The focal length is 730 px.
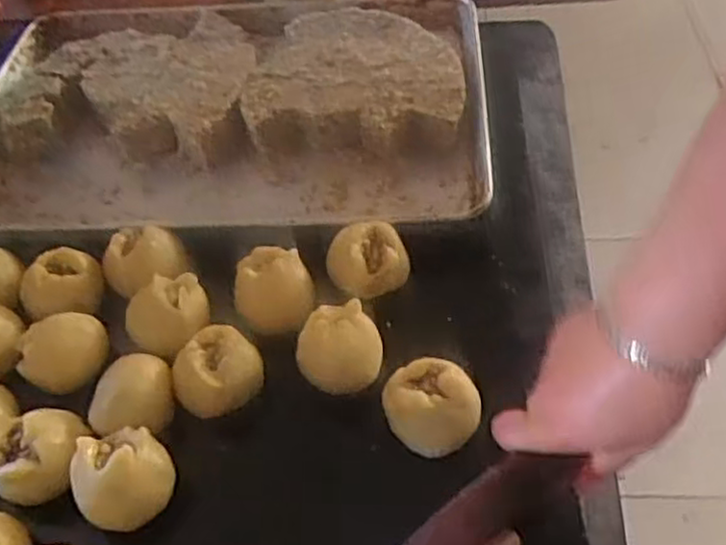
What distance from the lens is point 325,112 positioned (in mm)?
818

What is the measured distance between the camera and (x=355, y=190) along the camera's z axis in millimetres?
813

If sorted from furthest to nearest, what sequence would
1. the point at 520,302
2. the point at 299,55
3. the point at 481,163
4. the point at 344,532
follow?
the point at 299,55 → the point at 481,163 → the point at 520,302 → the point at 344,532

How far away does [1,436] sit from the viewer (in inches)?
23.52

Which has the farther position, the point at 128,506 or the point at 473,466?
the point at 473,466

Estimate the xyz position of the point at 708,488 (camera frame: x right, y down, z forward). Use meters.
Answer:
(0.574, 0.359, 1.225)

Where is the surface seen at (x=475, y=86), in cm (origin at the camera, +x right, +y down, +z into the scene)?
(13.3, -22.0, 86.3)

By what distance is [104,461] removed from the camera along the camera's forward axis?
1.857 feet

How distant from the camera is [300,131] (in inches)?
32.62

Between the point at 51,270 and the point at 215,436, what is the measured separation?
23.7 cm

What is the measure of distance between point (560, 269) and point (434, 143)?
19.7cm

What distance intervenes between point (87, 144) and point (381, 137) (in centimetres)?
37.3

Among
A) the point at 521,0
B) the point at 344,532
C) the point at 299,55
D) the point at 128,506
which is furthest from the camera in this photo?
the point at 521,0

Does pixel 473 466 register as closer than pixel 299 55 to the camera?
Yes

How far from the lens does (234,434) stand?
64.1 centimetres

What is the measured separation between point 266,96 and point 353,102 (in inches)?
4.03

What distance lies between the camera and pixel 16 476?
22.30 inches

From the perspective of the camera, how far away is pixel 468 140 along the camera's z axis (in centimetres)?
80.9

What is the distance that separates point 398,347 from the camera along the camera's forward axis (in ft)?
2.203

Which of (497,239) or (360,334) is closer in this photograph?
(360,334)

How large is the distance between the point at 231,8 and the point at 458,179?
418mm

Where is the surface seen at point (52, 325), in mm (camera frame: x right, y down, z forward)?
(-270, 46, 640)

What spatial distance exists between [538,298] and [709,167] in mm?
334
